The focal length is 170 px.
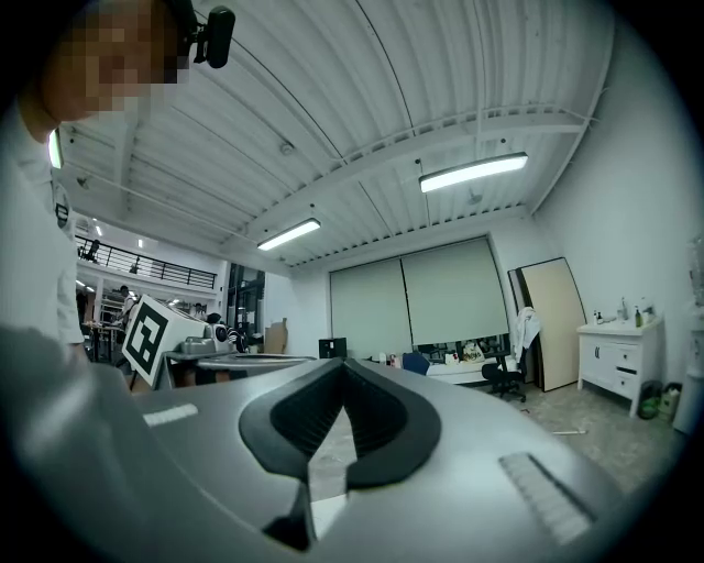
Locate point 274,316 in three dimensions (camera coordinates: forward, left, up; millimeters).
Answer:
(4959, 2335, -1213)

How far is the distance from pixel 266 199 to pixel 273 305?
3.834 metres

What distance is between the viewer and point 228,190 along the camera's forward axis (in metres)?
1.756

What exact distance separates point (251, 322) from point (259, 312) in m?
0.627

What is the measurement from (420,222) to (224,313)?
8846 millimetres

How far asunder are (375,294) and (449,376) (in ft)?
7.435

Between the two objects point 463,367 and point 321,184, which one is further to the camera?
point 463,367

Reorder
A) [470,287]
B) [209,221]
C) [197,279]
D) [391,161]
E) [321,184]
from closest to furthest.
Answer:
1. [391,161]
2. [321,184]
3. [209,221]
4. [470,287]
5. [197,279]

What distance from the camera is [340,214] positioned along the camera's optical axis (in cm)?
262.5

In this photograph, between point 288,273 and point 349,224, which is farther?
point 288,273

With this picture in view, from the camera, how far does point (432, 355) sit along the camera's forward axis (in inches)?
114.12

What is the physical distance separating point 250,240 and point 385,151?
8.249 feet

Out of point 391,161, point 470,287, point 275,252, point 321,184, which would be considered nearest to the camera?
point 391,161

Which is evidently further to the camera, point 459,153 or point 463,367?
point 463,367

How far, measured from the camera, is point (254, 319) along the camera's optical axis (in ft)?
18.772

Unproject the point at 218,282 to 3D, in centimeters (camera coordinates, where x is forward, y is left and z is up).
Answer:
(768.4, 703.4, -21.6)

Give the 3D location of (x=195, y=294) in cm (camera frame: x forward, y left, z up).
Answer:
(659.8, 768.7, -81.1)

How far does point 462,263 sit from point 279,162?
3529 mm

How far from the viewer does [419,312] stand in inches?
125.50

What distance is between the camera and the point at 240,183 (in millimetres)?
1693

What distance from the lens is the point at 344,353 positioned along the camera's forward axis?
3.297 m

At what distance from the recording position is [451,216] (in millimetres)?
2743

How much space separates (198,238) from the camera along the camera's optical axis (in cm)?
257.1
